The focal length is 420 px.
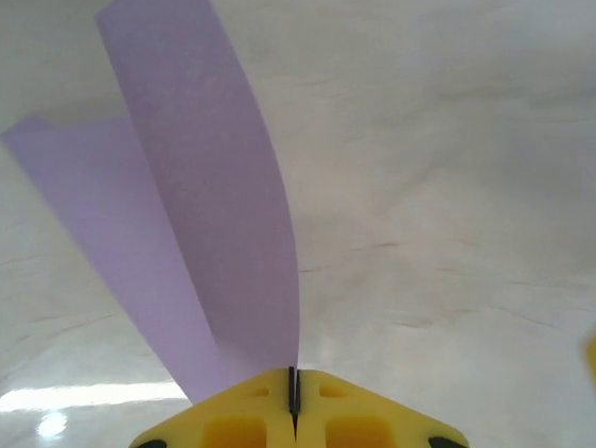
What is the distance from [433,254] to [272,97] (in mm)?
121

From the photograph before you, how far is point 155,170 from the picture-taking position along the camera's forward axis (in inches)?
6.97

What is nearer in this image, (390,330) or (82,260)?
(82,260)

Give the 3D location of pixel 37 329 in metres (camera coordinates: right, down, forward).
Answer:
(-0.107, 0.043, 0.167)

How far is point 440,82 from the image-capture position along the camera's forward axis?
0.714 feet

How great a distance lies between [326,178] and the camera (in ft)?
0.67

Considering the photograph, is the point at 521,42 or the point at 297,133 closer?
the point at 297,133

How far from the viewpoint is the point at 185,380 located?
19.2cm

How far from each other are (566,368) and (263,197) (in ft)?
0.81

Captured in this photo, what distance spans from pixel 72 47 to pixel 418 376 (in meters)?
0.23

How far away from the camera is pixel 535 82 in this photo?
24.0 cm

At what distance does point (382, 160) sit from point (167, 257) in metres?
0.12

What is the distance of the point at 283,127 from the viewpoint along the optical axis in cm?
19.2

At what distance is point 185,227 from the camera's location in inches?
7.29

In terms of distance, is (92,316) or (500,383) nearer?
(92,316)

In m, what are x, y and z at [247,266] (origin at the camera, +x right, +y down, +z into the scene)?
(-0.024, 0.020, 0.197)

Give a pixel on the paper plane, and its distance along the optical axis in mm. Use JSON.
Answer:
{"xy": [203, 192], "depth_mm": 186}

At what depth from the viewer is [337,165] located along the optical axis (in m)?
0.20
